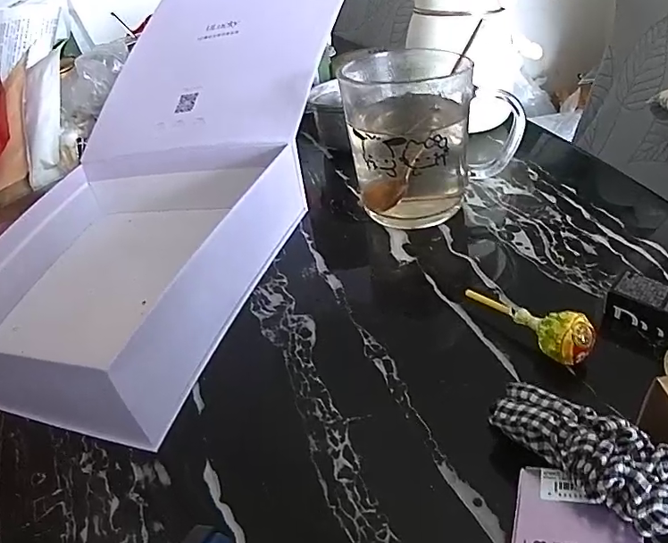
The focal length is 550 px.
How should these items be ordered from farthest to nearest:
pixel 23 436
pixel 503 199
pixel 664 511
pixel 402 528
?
pixel 503 199 > pixel 23 436 > pixel 402 528 > pixel 664 511

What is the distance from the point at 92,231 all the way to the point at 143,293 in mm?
143

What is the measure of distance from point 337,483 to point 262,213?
0.191m

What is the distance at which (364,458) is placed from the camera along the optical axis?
23.5 cm

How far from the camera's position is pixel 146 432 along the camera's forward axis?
25.7 centimetres

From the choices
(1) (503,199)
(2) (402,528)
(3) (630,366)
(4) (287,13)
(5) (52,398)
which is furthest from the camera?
(4) (287,13)

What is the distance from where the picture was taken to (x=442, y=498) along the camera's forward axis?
0.211 m

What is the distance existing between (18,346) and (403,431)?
295 mm

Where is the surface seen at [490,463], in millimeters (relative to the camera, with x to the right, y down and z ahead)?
(67, 83, 220)

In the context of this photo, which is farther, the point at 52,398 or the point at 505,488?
the point at 52,398

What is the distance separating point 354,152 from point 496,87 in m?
0.193

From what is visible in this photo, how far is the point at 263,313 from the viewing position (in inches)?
13.10

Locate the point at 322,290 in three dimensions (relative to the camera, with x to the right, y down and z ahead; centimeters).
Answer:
(-0.7, 1.2, 34.1)

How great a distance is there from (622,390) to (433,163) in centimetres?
18.1

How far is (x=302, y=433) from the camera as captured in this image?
25.4 centimetres

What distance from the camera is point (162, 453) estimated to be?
0.261 metres

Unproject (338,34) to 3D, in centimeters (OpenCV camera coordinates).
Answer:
(-1.0, -45.4, 98.5)

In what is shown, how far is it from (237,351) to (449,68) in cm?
23.2

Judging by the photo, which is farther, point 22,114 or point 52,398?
point 22,114

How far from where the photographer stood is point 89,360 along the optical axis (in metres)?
0.326

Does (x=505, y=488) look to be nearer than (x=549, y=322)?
Yes

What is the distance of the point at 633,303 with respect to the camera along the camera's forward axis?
26.1 centimetres

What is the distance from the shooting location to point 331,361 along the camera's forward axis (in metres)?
0.289
